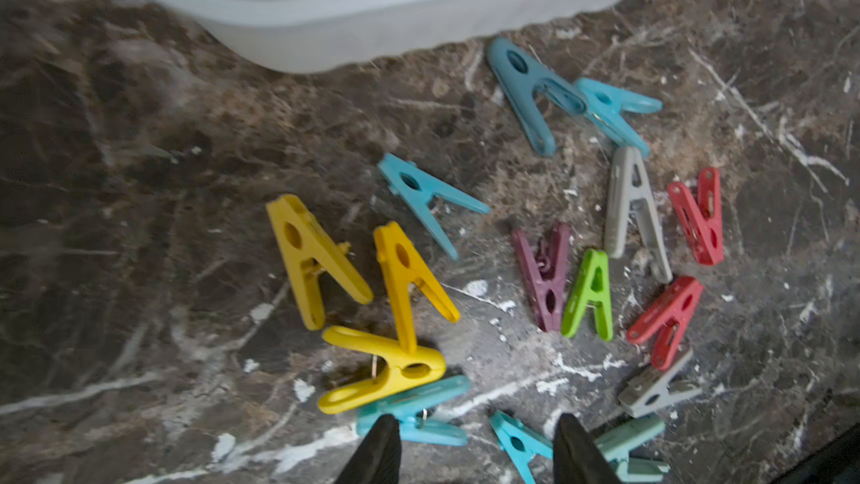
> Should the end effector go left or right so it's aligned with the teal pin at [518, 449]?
Right
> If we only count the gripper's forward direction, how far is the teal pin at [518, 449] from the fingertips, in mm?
Around 52mm
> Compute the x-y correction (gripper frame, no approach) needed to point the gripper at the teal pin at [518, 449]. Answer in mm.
Right: 24mm / down: 84mm
